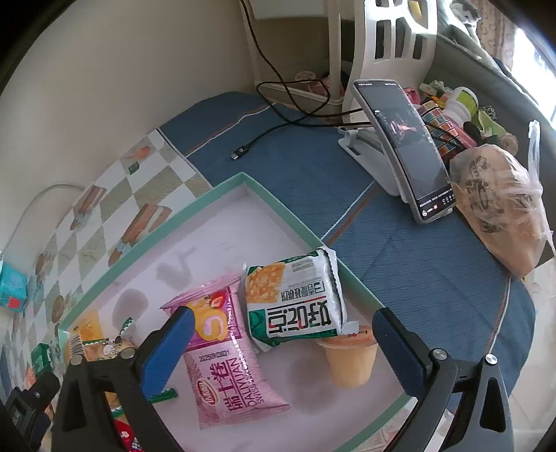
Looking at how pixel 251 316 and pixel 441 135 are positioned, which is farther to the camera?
pixel 441 135

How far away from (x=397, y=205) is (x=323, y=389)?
0.616 ft

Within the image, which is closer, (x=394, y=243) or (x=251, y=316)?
(x=251, y=316)

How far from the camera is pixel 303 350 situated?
0.145 meters

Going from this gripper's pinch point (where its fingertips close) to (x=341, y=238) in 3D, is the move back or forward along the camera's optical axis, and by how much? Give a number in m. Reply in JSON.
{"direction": "forward", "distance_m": 0.058}

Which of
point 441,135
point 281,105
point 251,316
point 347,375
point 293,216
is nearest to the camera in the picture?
point 347,375

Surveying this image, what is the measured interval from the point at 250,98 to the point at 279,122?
0.123 metres

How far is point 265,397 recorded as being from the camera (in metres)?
0.107

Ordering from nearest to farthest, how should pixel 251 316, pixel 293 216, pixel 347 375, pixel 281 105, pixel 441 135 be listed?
pixel 347 375 < pixel 251 316 < pixel 293 216 < pixel 441 135 < pixel 281 105

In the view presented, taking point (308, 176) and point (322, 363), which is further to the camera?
point (308, 176)

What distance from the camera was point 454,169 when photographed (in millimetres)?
190

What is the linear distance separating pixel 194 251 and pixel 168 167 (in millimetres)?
155

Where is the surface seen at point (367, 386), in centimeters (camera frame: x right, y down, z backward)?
(6.5, 10.7, -12.6)

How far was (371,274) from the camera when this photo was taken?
0.170 meters

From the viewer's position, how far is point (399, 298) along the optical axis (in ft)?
0.517

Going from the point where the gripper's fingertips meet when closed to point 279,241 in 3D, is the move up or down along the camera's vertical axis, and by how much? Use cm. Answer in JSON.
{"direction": "up", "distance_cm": 4.0}

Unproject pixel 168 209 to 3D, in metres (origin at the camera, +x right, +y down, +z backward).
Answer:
(-0.130, -0.041, -0.220)

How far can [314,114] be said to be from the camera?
0.276 m

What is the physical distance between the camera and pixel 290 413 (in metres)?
0.122

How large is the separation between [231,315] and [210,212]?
11.1cm

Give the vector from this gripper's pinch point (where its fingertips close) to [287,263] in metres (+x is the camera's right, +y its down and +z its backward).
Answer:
(0.002, -0.025, -0.009)

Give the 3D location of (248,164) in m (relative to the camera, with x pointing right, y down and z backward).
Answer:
(-0.039, -0.096, -0.241)

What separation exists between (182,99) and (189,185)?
0.266 m

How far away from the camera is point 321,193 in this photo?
213 millimetres

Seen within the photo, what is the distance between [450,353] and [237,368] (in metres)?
0.178

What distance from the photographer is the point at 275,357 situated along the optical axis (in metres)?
0.144

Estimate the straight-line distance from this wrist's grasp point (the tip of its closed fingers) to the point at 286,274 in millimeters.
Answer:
19
